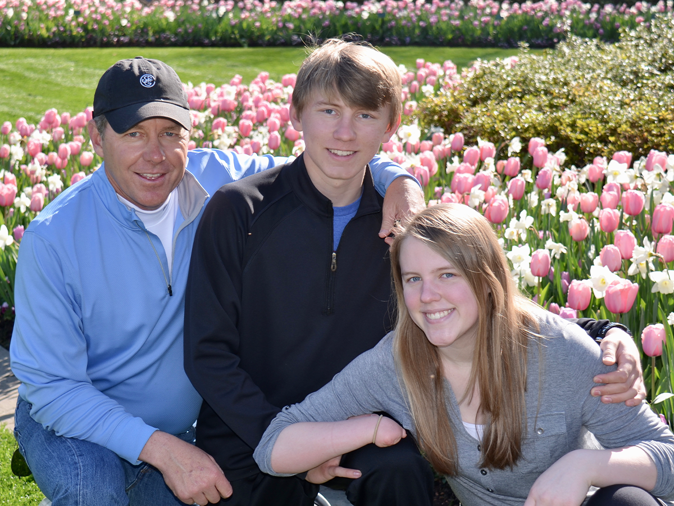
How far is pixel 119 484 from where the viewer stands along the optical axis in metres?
2.06

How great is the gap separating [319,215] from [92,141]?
0.80 metres

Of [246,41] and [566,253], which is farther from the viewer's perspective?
[246,41]

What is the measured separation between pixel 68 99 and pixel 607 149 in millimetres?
7322

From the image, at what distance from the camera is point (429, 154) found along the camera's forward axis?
413cm

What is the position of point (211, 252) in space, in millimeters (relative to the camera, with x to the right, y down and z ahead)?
(-353, -2, 2108)

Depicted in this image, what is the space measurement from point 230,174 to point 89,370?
2.62ft

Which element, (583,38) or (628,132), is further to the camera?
(583,38)

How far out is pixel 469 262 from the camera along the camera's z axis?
1.88 m

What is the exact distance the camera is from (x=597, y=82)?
6.16 meters

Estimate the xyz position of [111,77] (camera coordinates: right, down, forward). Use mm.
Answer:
(-693, -538, 2296)

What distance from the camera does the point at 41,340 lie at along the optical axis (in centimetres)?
211

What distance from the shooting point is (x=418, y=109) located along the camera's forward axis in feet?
20.7

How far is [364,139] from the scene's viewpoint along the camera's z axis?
2.20 metres

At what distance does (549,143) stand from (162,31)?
10271 millimetres

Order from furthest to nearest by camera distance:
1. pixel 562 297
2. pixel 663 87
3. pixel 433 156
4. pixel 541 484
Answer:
pixel 663 87
pixel 433 156
pixel 562 297
pixel 541 484

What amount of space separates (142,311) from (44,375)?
331mm

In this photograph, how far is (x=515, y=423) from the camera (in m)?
1.90

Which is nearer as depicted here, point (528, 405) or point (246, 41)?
point (528, 405)

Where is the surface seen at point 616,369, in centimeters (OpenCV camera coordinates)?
(70, 29, 192)

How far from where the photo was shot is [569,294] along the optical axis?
2.63 metres

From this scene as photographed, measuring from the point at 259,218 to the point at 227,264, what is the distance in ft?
0.54

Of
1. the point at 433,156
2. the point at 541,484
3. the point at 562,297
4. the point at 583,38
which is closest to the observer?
the point at 541,484
